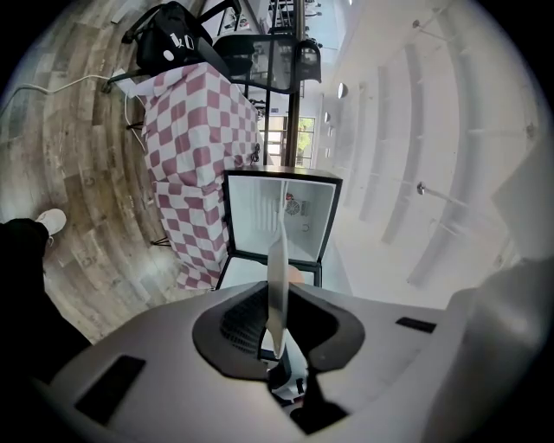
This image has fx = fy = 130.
Q: Which has the larger distance to the camera, the point at (x=304, y=294) or the point at (x=189, y=187)?
A: The point at (x=189, y=187)
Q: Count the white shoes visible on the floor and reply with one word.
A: One
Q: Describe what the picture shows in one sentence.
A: A gripper holds a thin white object in front of an open, white-lined box with dark edges, beside a table with a pink and white checkered cloth in a room with a wood-look floor.
Q: Farther one, the point at (x=236, y=280) or the spot @ (x=254, y=213)?
A: The spot @ (x=254, y=213)
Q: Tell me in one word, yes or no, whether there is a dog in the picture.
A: No
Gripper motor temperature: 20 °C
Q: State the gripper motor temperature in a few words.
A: 20 °C
